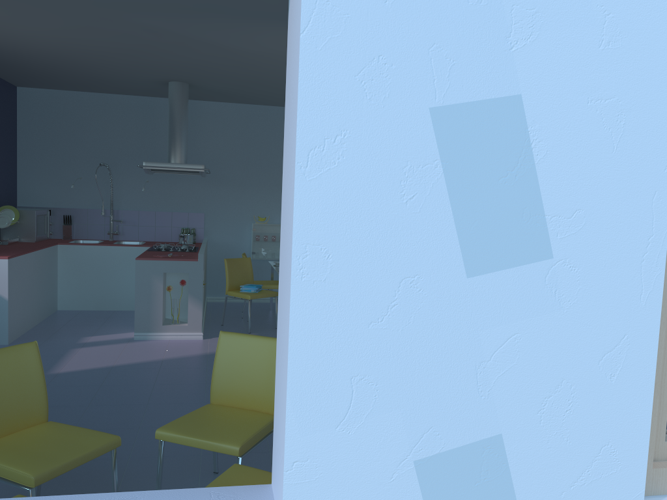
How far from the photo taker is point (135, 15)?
12.5 ft

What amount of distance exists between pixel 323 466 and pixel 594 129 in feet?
2.68

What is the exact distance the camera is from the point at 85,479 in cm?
267

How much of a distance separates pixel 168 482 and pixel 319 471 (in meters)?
1.91

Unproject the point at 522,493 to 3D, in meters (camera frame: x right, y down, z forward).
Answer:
(0.37, 0.48, 1.15)

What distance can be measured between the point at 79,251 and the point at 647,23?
20.7 ft

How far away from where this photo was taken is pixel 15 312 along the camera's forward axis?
16.7 feet

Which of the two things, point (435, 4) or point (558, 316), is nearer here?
point (435, 4)

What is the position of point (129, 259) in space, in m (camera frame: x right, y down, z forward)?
(-2.30, 0.11, 6.52)

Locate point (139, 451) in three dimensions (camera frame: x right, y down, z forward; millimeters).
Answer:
(-1002, 1043, 2988)

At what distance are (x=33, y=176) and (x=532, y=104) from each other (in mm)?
6951

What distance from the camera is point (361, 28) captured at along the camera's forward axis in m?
1.00

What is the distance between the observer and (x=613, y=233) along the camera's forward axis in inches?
44.8

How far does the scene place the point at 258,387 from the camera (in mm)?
2615

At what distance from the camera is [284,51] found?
179 inches

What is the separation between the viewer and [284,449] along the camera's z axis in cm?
105

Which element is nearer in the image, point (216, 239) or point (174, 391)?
point (174, 391)

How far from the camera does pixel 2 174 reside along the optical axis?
6323 millimetres

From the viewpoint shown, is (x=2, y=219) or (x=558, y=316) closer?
(x=558, y=316)

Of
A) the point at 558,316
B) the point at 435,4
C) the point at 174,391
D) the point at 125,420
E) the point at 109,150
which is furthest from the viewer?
the point at 109,150

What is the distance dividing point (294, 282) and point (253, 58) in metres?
4.23

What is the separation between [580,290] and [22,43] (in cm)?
496

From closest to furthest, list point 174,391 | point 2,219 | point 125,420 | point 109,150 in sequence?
point 125,420 < point 174,391 < point 2,219 < point 109,150
